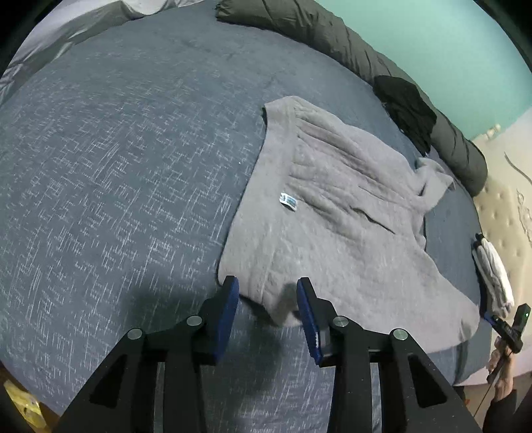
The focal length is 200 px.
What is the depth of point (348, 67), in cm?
57.8
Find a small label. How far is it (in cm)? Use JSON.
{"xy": [288, 201], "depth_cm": 21.1}
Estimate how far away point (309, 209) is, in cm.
22.1
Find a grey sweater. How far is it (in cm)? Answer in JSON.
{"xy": [332, 213], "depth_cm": 23.0}
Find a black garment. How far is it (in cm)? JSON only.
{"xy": [406, 110], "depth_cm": 55.9}
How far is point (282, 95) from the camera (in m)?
0.316
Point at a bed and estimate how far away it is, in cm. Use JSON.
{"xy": [116, 167], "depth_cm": 15.0}
